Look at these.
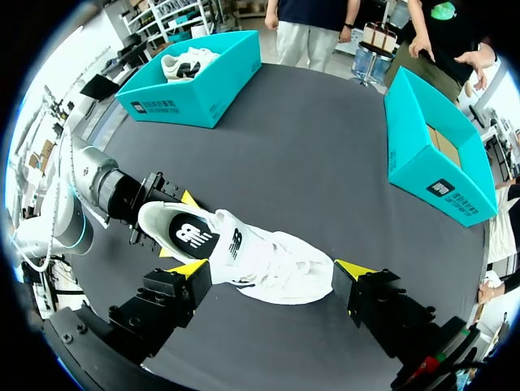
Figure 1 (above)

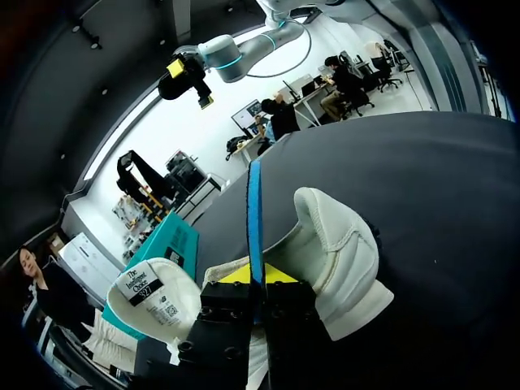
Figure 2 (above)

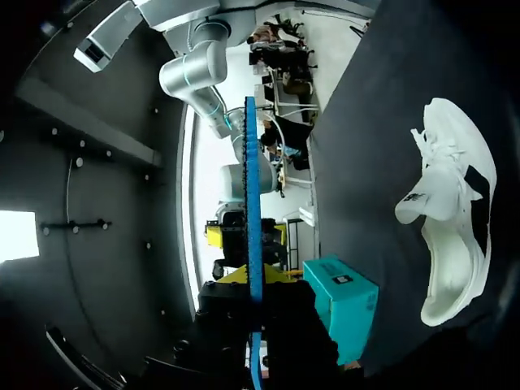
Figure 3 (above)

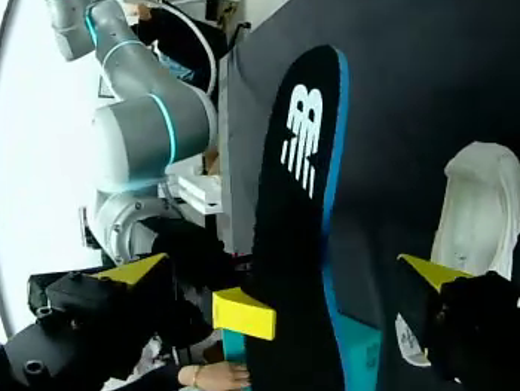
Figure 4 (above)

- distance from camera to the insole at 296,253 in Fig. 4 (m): 0.152
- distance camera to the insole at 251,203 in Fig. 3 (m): 0.079
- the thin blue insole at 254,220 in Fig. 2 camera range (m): 0.094
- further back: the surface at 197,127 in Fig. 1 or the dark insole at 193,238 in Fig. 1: surface at 197,127 in Fig. 1
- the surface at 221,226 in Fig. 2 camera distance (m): 0.512
